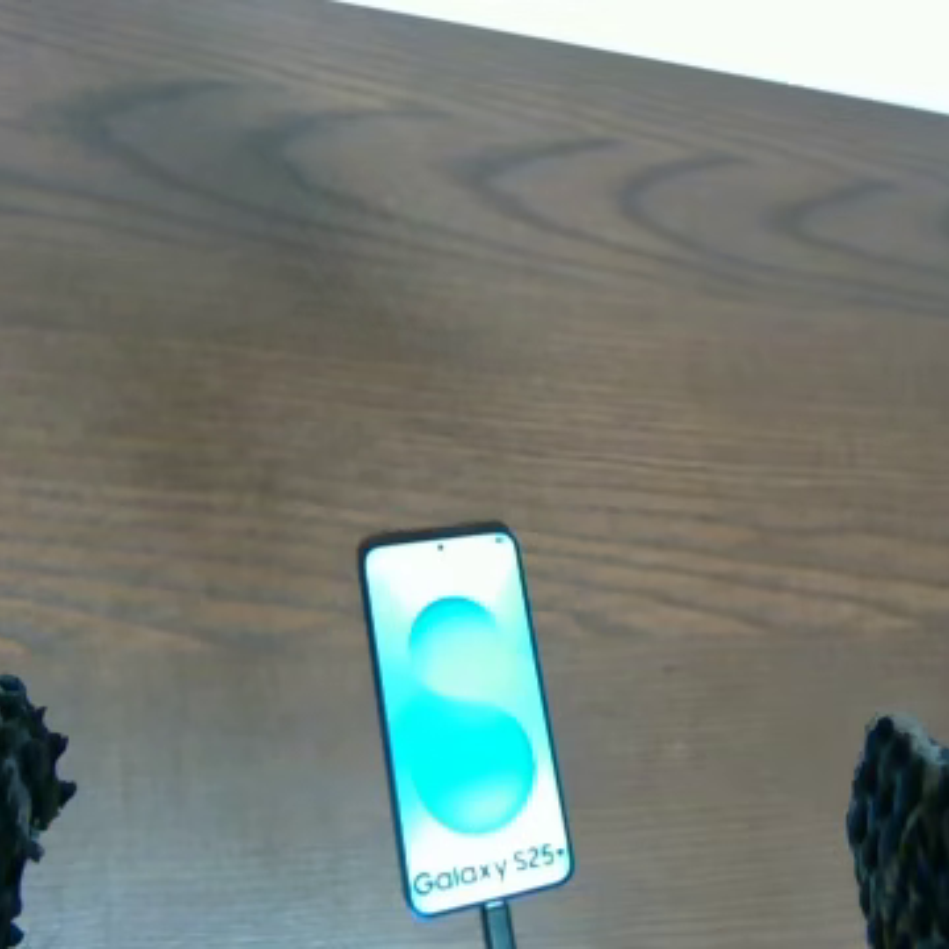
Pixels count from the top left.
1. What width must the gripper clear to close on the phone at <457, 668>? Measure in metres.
about 0.072m
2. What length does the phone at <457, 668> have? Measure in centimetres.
about 15.8cm
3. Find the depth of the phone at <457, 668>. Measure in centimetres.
about 38.0cm
